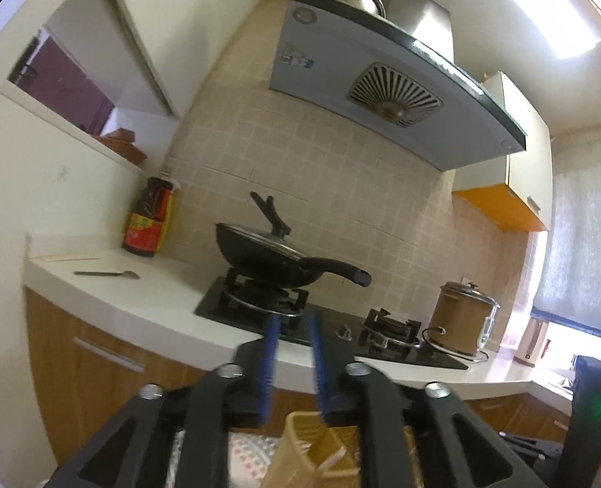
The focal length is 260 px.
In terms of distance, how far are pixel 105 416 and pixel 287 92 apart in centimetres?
117.5

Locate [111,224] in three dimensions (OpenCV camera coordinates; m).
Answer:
(-0.536, -0.064, 0.593)

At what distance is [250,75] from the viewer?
0.90m

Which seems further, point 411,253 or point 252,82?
point 411,253

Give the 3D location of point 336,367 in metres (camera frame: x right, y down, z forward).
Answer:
(0.013, 0.043, 0.083)

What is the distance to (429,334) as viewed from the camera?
893mm

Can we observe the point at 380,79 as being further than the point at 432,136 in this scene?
No

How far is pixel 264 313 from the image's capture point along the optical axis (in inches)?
22.49

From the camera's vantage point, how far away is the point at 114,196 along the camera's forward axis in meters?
0.57

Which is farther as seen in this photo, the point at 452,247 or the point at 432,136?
the point at 452,247

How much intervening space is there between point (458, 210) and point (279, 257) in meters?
1.04

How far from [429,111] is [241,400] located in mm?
999

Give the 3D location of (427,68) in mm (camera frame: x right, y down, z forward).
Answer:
(360, -501, 543)

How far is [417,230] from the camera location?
1076 millimetres

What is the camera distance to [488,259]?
1193mm

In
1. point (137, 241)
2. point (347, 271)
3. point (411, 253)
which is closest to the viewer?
point (347, 271)

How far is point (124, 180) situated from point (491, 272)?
175.0 centimetres

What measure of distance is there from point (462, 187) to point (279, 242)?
3.232ft

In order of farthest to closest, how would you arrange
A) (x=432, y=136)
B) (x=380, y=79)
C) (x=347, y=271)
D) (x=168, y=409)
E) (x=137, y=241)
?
(x=432, y=136)
(x=380, y=79)
(x=137, y=241)
(x=347, y=271)
(x=168, y=409)

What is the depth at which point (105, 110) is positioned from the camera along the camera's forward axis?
765 mm

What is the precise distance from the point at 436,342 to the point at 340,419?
3.161 ft

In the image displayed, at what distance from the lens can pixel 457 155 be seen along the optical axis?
912mm

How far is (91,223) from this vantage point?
48.7cm
